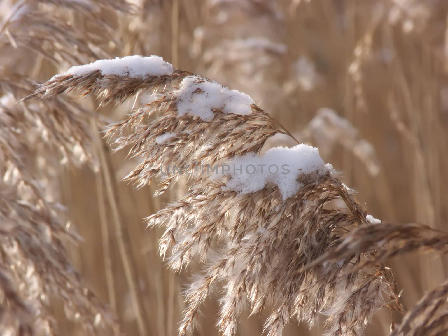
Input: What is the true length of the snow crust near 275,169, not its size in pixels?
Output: 70 millimetres
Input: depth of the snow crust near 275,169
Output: 386 millimetres
